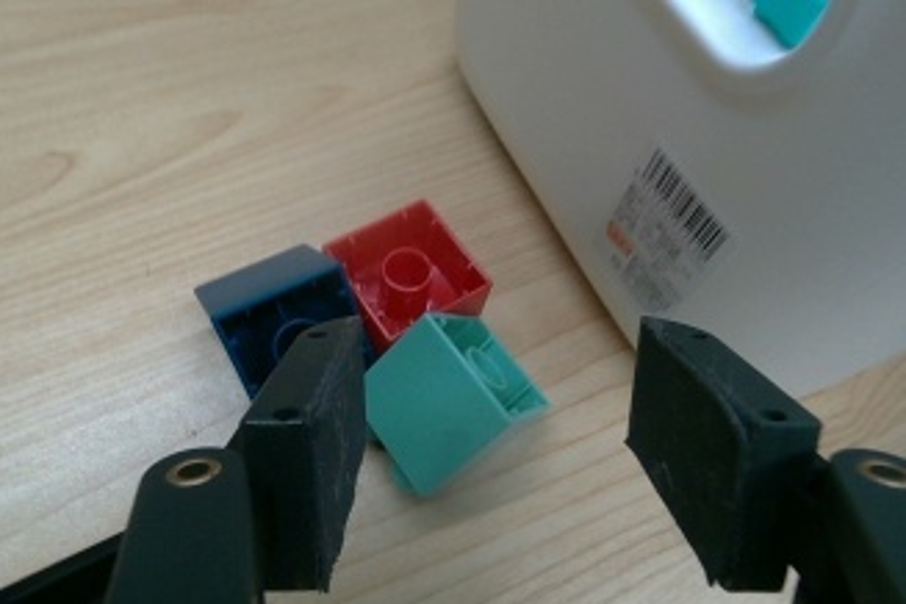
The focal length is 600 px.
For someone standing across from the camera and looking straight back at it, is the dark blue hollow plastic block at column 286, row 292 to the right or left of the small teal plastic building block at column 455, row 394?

Right.

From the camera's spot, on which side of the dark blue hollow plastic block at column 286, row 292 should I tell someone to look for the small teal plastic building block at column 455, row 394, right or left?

Right.

